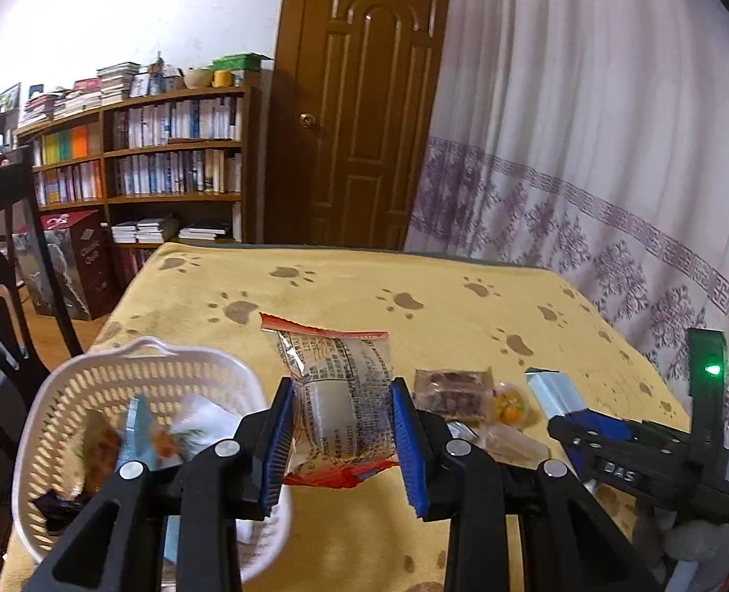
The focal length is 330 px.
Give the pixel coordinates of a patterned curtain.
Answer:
(582, 170)

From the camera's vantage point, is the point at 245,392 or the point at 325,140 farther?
the point at 325,140

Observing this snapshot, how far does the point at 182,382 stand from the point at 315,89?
160.1 cm

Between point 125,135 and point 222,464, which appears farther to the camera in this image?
point 125,135

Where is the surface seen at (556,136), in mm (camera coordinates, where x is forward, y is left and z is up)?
(753, -571, 468)

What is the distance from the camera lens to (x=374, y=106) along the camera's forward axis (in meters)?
1.45

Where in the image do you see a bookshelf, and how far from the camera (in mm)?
[169,155], 1288 mm

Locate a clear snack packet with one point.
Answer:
[336,398]

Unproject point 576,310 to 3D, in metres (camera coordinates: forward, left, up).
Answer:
(0.522, -0.402, -0.024)

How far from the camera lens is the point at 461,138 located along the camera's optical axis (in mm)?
1222

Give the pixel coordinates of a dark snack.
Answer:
(455,390)

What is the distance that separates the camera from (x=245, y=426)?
0.278 feet

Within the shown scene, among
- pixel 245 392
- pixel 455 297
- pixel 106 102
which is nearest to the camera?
pixel 245 392

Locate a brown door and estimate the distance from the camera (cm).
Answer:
[371,102], 144.2 cm

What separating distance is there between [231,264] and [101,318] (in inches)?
59.97

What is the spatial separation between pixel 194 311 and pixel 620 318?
30.12 inches

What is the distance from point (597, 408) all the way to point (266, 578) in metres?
0.40

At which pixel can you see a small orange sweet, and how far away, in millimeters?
(512, 401), 278 millimeters

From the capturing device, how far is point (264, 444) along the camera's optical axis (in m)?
0.07

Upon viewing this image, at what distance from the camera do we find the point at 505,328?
1.420 ft

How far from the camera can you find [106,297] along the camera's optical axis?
1410mm

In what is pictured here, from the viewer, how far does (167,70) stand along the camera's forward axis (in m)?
1.06

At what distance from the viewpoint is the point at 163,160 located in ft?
4.25
